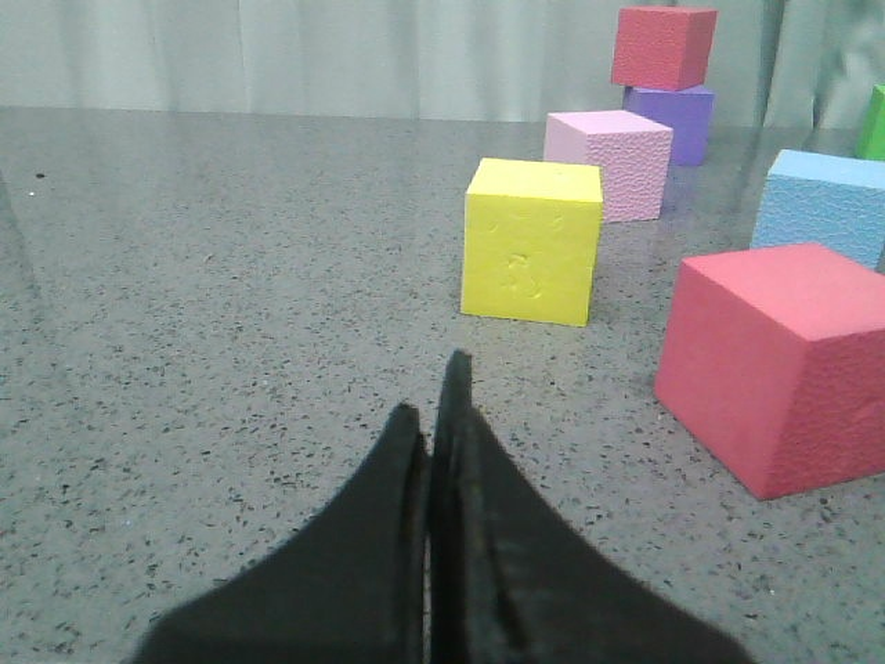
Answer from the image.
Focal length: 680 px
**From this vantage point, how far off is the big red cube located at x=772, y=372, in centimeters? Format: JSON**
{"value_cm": 20.7}

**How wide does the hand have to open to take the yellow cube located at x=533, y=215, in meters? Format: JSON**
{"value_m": 0.059}

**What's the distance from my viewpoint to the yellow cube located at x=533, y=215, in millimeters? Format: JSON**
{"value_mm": 300}

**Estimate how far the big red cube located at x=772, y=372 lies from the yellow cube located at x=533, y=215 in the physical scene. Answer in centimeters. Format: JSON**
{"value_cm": 12.6}

